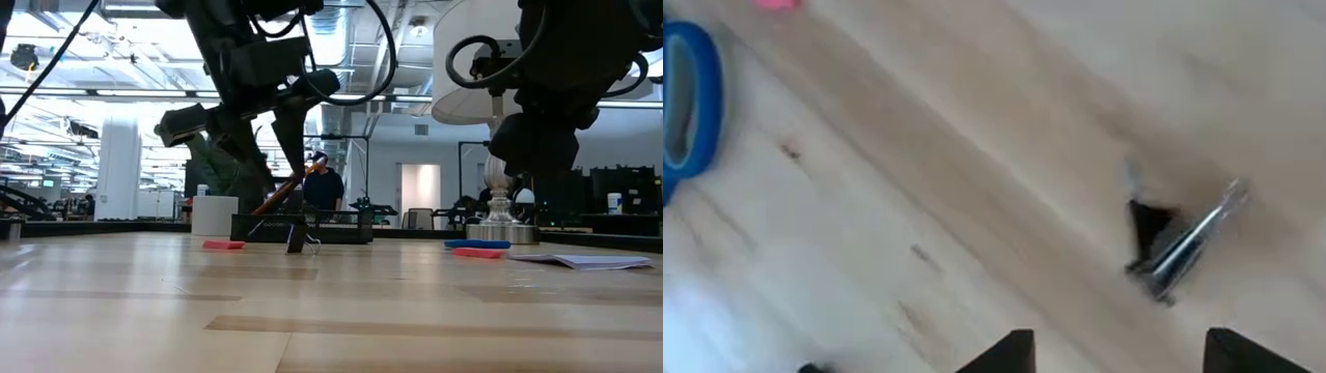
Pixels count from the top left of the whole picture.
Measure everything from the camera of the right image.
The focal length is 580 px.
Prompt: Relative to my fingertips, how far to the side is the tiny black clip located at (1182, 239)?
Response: Right: 1.8 centimeters.

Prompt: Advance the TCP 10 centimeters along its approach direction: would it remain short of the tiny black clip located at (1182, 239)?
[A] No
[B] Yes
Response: A

